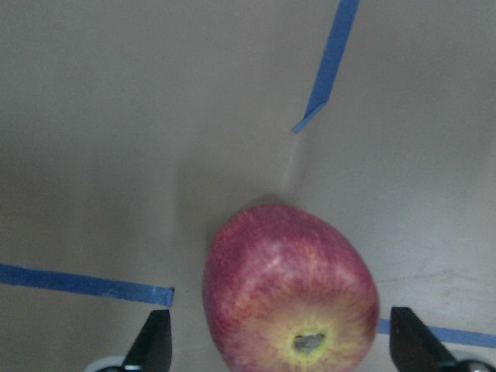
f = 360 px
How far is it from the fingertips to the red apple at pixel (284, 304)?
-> 0.6 centimetres
